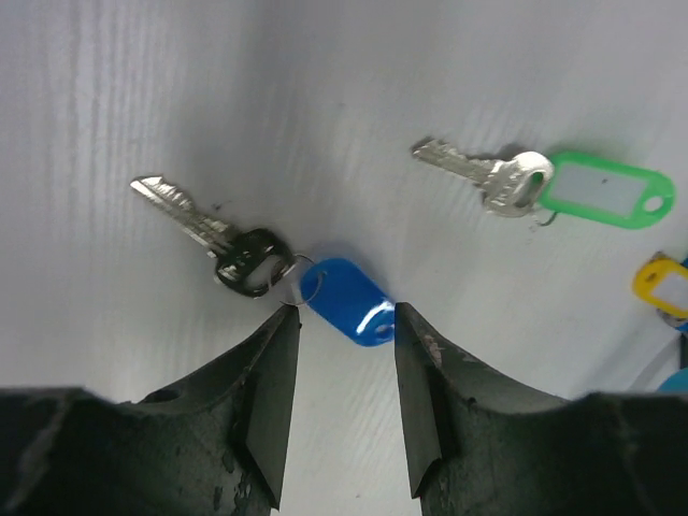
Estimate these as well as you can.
To keep away from the silver key near x=240, y=252, should the gripper head left or head right? Format: JSON
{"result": "right"}
From the silver key near x=240, y=252, in which camera directions and by how much does the blue tag near x=345, y=296 lie? Left/right, up/down, forward/back please. (in centimetres) Count right and up and forward as positive. Format: JSON
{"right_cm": 3.3, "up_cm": -1.5, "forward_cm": 1.4}
